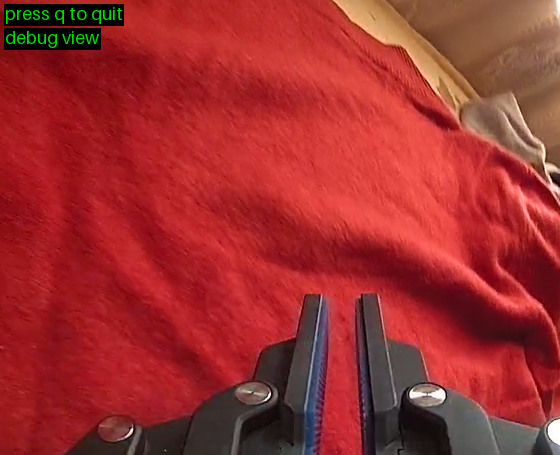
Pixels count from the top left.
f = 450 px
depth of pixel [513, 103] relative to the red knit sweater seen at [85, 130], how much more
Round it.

about 30 centimetres

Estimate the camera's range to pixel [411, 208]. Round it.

about 27 centimetres

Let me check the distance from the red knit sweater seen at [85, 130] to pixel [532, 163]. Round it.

about 42 centimetres

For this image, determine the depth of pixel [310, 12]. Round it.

about 27 centimetres

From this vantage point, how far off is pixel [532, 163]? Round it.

about 40 centimetres

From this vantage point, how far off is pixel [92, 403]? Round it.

about 11 centimetres

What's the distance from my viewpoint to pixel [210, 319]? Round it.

about 14 centimetres

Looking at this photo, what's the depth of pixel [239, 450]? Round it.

about 7 centimetres

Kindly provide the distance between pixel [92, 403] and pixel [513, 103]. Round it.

about 48 centimetres

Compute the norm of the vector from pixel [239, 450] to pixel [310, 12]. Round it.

about 27 centimetres

